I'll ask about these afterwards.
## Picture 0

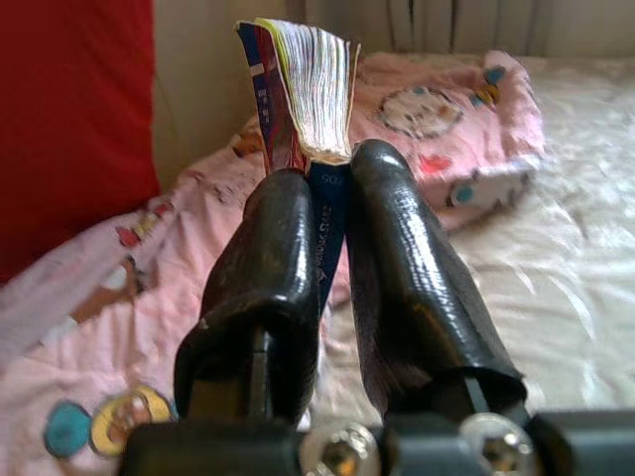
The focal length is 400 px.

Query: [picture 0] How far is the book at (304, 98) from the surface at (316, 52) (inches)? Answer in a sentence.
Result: That's roughly 0.9 inches.
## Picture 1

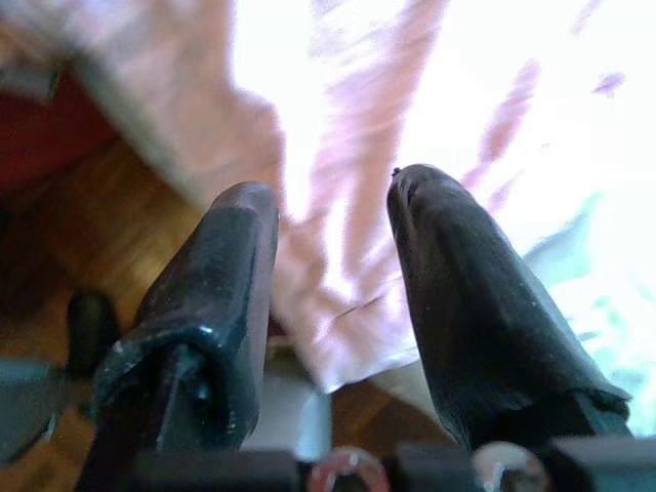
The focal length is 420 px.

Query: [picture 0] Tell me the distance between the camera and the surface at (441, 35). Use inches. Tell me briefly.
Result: Roughly 45.3 inches from the viewpoint.
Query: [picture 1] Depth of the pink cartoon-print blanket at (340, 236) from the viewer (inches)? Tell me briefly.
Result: Looks like 8.1 inches.
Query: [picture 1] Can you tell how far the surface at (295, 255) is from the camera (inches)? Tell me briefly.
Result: Looks like 8.9 inches.
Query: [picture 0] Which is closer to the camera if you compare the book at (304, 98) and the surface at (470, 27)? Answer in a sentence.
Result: It's the book at (304, 98).
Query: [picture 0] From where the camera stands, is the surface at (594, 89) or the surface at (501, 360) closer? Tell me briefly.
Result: Looks like the surface at (501, 360).
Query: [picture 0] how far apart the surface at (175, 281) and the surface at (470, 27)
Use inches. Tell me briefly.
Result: 43.2 inches
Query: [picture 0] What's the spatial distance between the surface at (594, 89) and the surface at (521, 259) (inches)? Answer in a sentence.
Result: It comes to 24.8 inches.
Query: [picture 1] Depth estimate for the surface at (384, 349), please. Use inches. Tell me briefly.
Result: Roughly 8.9 inches from the viewpoint.
